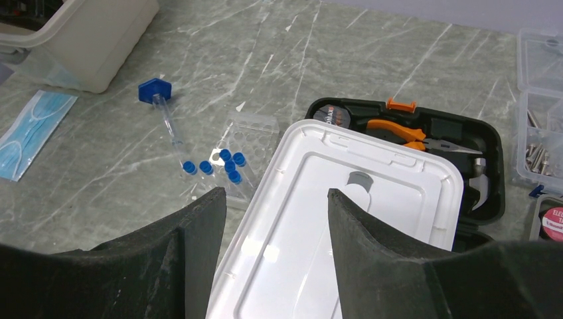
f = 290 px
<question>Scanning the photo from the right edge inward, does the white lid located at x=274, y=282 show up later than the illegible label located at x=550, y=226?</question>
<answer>yes</answer>
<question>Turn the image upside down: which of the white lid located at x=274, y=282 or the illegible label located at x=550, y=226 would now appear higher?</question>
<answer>the white lid</answer>
